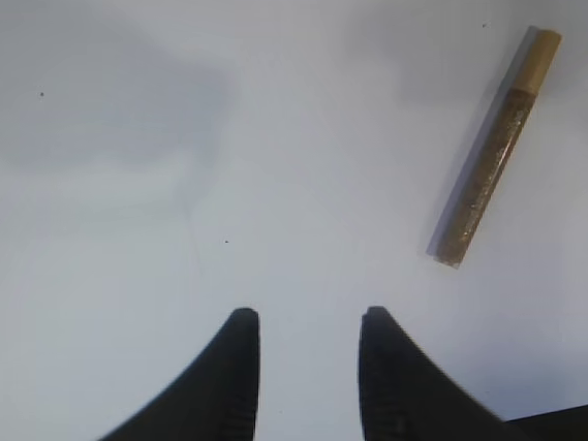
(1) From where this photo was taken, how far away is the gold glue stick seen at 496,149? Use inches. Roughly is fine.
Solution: In camera coordinates, the gold glue stick seen at 496,149 has a depth of 10 inches.
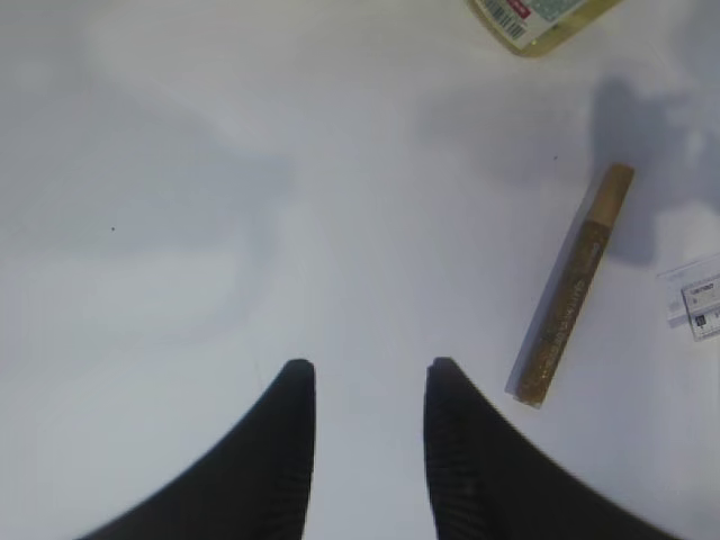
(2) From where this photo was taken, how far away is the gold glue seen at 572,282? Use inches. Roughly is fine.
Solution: In camera coordinates, the gold glue seen at 572,282 has a depth of 11 inches.
